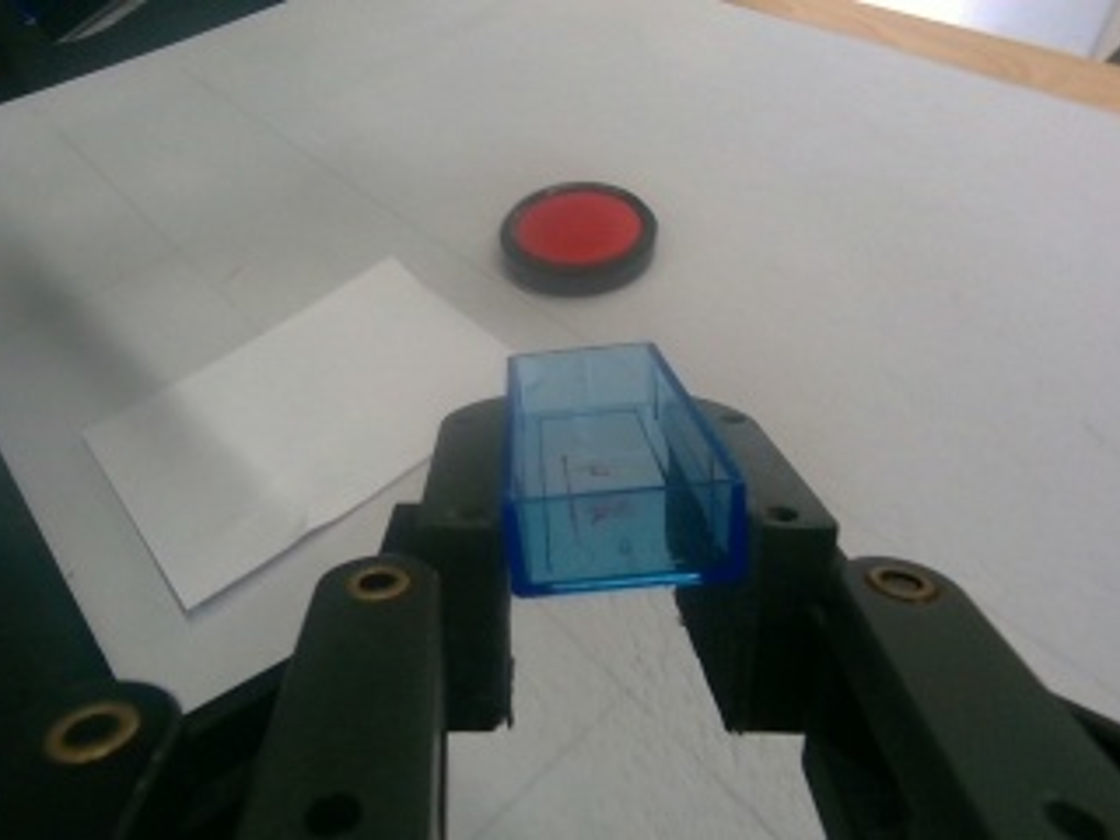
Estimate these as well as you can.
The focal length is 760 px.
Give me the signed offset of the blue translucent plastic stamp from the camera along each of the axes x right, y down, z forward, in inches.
(0.4, 0.3, 3.2)
